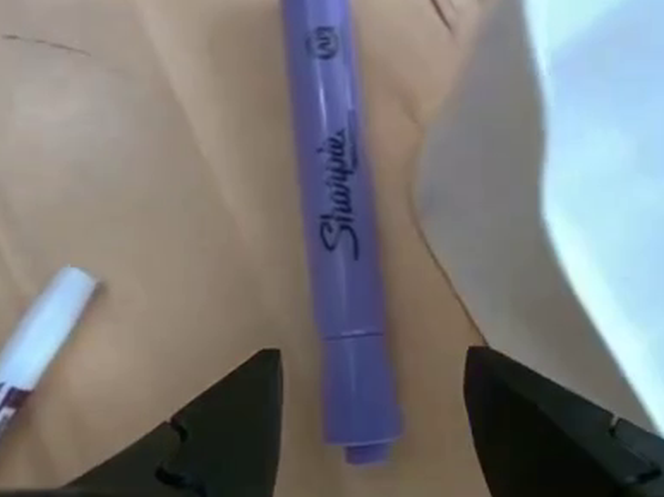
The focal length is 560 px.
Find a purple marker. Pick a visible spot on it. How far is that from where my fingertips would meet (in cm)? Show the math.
Where the fingertips would meet: pixel (381, 369), depth ≈ 10.9 cm
Purple marker: pixel (338, 208), depth ≈ 12.8 cm
Forward = object depth − fingertip depth = 12.8 − 10.9 = 1.9 cm
Right of the fingertips ≈ -0.8 cm
Down from the fingertips ≈ -3.4 cm
Distance = √(forward² + right² + down²) = √(1.9² + (-0.8)² + (-3.4)²) = 4.0 cm
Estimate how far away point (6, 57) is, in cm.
13.7
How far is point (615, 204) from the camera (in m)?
0.149
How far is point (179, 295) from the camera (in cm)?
13.5
